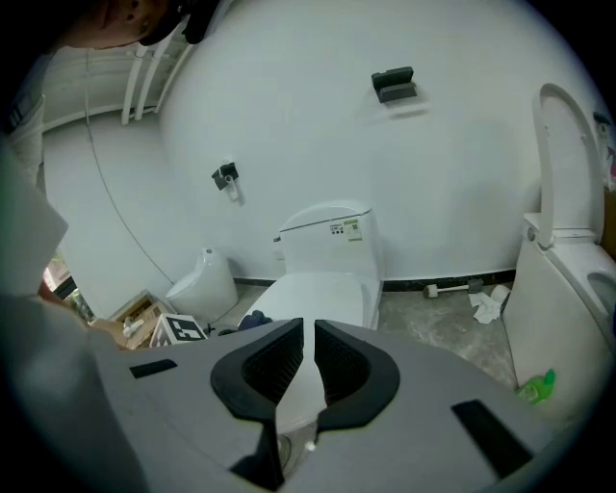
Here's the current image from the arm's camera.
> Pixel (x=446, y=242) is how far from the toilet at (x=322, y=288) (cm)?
69.3cm.
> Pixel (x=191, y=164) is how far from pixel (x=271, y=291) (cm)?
149.1cm.
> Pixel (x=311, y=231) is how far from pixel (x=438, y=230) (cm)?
63.0cm.
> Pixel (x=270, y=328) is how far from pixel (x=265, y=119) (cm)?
99.0cm.
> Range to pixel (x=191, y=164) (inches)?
40.5in.
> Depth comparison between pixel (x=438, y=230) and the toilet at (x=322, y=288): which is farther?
Pixel (x=438, y=230).
